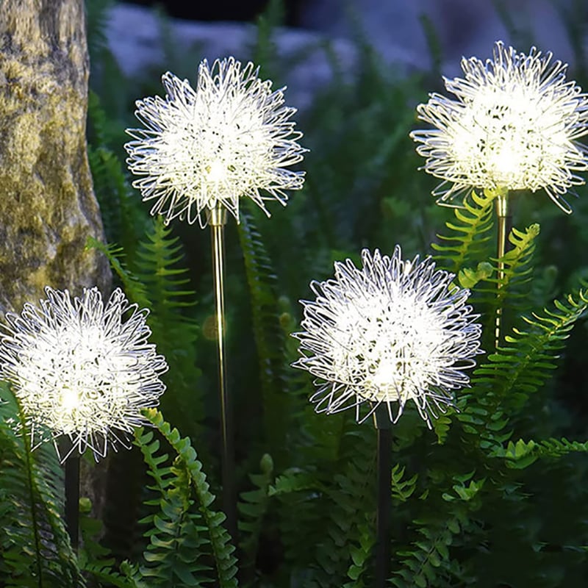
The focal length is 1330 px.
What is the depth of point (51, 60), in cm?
116.0
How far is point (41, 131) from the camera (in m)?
1.155
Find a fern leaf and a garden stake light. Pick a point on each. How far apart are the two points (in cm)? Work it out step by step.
Fern leaf: at (267, 334), depth: about 131.0 cm
Garden stake light: at (217, 175), depth: about 107.7 cm
Gap across the image: about 14.0 cm
Depth gap = 131.0 - 107.7 = 23.3 cm
Distance = sqrt(gap across the image^2 + depth gap^2) = sqrt(14.0^2 + 23.3^2) = 27.2 cm
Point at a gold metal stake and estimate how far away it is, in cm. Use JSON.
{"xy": [226, 407], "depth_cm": 113.7}
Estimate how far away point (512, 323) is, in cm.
126.9
